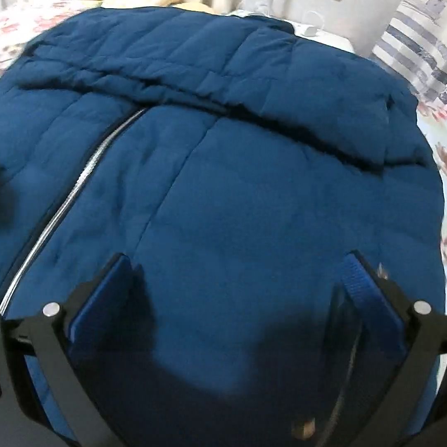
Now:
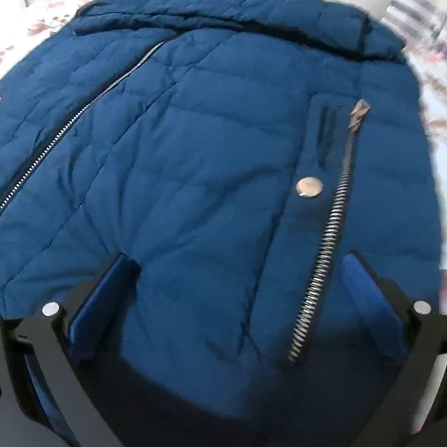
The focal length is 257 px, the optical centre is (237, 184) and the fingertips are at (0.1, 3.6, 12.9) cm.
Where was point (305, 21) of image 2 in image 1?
[318, 117]
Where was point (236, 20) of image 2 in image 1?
[217, 102]
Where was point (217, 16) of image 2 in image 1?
[188, 90]
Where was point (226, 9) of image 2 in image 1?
[202, 78]
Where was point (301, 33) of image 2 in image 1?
[311, 134]
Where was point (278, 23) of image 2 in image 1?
[279, 116]
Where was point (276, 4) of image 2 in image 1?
[276, 76]
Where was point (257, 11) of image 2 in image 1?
[248, 89]
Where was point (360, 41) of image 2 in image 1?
[386, 147]
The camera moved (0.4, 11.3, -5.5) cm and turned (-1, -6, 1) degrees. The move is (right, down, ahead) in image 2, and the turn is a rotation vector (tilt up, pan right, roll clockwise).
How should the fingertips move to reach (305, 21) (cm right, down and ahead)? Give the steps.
Match in image 1: (318, 117)
Lens distortion: too large to triangulate
Depth by eye ~ 22.0 cm
Right of the camera ~ 7.0 cm
Down from the camera ~ -16.9 cm
From the fingertips = (right, down, depth) - fingertips = (7.0, -16.9, 22.0) - (0.1, 3.6, 12.9) = (6.9, -20.5, 9.1) cm
Would closing now pinch that exact spot? no
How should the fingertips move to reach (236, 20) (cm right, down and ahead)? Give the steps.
Match in image 1: (217, 102)
Lens distortion: too large to triangulate
Depth by eye ~ 23.5 cm
Right of the camera ~ -0.2 cm
Down from the camera ~ -17.7 cm
From the fingertips = (right, down, depth) - fingertips = (-0.2, -17.7, 23.5) - (0.1, 3.6, 12.9) = (-0.3, -21.3, 10.6) cm
Would closing now pinch that exact spot? no
